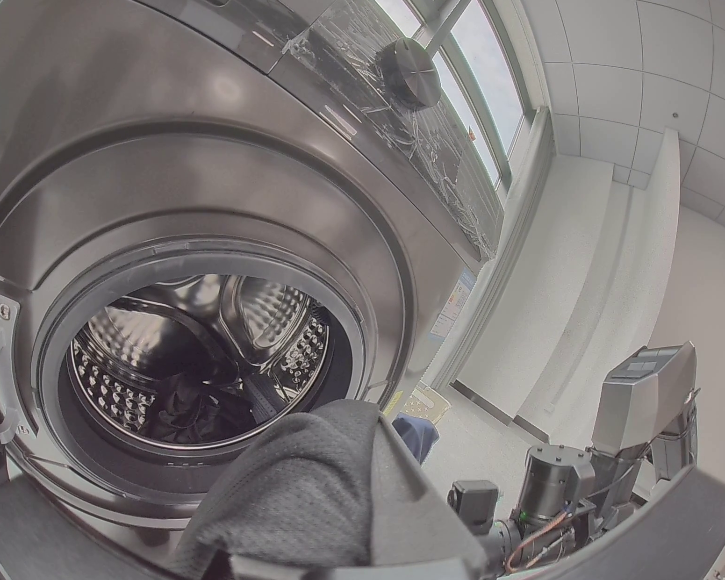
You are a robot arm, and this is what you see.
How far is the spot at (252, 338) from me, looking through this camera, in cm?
It's roughly 50.6 centimeters from the lens.
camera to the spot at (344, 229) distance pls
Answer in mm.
I'd estimate 190 millimeters.
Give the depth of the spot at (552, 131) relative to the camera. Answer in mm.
It's about 1843 millimeters away.
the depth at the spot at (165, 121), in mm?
85 millimeters from the camera.
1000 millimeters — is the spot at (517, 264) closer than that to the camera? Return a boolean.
false
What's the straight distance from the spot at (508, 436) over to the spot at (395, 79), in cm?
Best guess: 238.2 centimeters.
